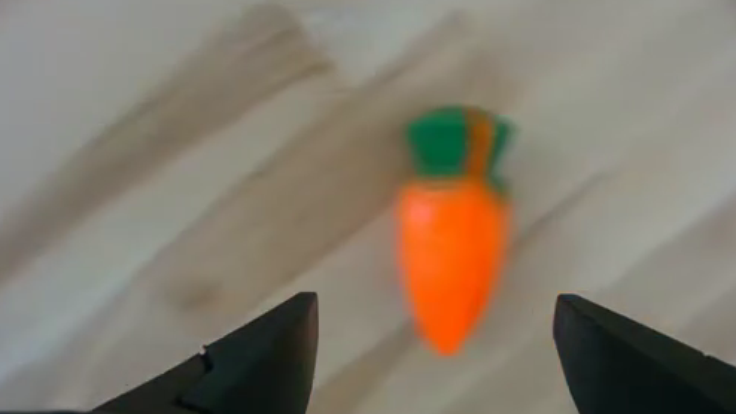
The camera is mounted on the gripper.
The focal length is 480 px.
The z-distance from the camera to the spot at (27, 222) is 18.4 cm.
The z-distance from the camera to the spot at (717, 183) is 20.9 cm.
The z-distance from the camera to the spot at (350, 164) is 19.0 cm.
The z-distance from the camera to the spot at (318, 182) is 19.1 cm.
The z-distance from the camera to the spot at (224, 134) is 18.4 cm.
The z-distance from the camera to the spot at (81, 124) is 17.8 cm.
